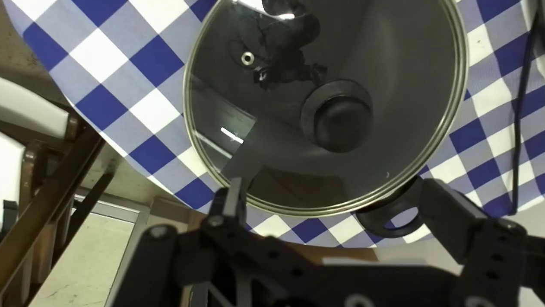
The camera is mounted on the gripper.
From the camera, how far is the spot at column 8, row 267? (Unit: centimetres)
Approximately 44.4cm.
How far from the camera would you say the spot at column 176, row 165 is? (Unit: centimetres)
That's 40.6cm.
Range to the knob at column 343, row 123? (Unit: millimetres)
The knob at column 343, row 123 sits about 235mm away.
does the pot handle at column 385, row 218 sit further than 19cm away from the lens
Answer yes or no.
yes
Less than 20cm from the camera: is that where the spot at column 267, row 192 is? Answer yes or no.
no
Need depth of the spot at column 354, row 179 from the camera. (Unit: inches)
About 13.5in from the camera.
